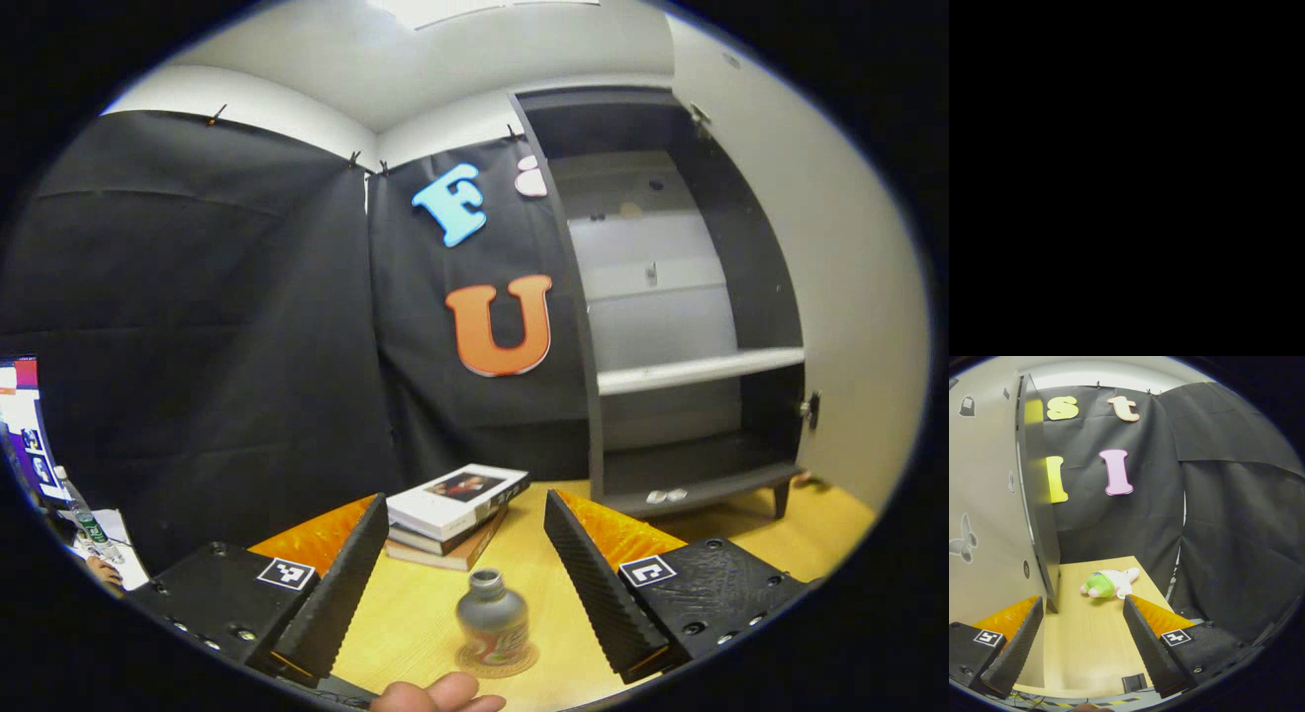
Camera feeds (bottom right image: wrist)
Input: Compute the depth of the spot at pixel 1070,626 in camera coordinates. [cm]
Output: 37.6 centimetres
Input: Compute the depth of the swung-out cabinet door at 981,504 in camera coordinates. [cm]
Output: 12.4 centimetres
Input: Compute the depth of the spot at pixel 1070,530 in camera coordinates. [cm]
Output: 80.8 centimetres
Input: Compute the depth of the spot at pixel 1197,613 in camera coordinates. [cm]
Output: 93.5 centimetres
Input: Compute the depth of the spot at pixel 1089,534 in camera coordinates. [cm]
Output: 85.5 centimetres
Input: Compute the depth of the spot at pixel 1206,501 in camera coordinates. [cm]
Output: 84.1 centimetres
